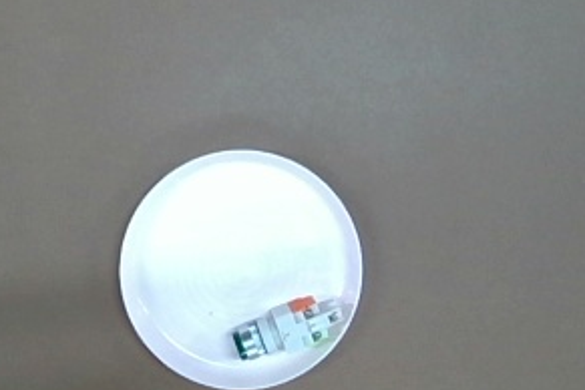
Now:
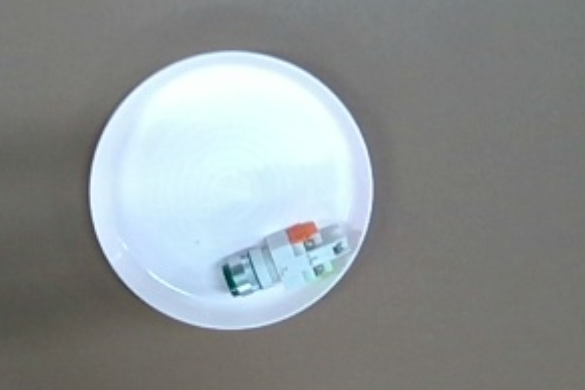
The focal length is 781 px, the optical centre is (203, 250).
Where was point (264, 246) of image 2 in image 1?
[269, 316]
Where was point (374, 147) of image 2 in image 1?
[363, 233]
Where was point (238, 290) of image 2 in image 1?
[246, 354]
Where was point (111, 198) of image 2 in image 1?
[138, 273]
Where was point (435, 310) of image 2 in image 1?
[420, 377]
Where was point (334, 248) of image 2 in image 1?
[330, 317]
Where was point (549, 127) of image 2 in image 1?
[512, 217]
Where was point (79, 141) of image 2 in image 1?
[112, 224]
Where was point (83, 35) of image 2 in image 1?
[119, 136]
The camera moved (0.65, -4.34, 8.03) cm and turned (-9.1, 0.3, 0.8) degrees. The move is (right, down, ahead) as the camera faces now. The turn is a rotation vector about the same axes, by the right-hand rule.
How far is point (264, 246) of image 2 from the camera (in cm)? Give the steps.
Match in image 1: (269, 316)
Lens distortion: small
With the camera's turn undone = (269, 316) rotated by (9.1, -0.3, -0.8) degrees = (265, 191)
Parallax in y = 191 - 246 = -55 px
Pixels from centre = 191 - 250 = -59 px
Depth = (focal length * move down - pixels from centre * move ahead) / parallax = (781 * (-4.34) - (-59) * 8.03) / (-55) = (-3389.54 - (-473.77)) / (-55) = -2915.77 / (-55) = 53.0 cm
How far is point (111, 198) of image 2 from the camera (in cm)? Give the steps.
Match in image 1: (138, 273)
Lens distortion: small
With the camera's turn undone = (138, 273) rotated by (9.1, -0.3, -0.8) degrees = (133, 149)
Parallax in y = 149 - 198 = -49 px
Pixels from centre = 149 - 250 = -101 px
Depth = (focal length * move down - pixels from centre * move ahead) / parallax = (781 * (-4.34) - (-101) * 8.03) / (-49) = (-3389.54 - (-811.03)) / (-49) = -2578.51 / (-49) = 52.6 cm
